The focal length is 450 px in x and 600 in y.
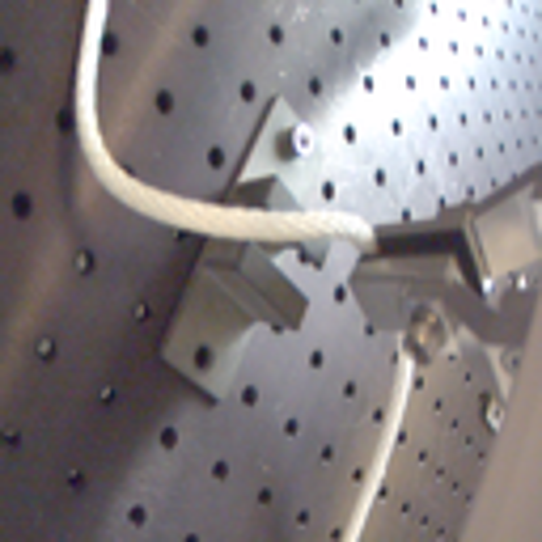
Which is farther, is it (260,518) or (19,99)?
(260,518)

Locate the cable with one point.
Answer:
(201, 226)

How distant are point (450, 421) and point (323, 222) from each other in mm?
182

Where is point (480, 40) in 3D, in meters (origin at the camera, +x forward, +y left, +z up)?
(0.267, -0.141, 0.121)

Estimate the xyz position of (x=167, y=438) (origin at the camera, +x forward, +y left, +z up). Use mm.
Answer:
(156, 39, -45)

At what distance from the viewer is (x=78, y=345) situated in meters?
0.13

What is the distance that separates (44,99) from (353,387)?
0.515 ft

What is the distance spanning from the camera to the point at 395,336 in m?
0.22

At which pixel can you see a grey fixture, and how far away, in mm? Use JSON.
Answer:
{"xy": [260, 268], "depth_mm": 135}

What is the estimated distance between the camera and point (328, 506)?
0.20 m

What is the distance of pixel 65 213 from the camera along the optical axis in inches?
4.96

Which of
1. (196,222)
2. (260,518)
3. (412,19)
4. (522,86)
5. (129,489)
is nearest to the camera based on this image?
(196,222)

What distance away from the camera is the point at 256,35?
164 mm

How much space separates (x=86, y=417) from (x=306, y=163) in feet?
0.36

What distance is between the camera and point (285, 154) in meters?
0.17

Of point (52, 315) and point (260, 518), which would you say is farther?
point (260, 518)

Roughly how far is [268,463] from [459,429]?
149mm

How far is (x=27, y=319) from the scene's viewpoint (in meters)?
0.12

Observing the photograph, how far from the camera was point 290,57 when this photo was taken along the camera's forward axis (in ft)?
0.57
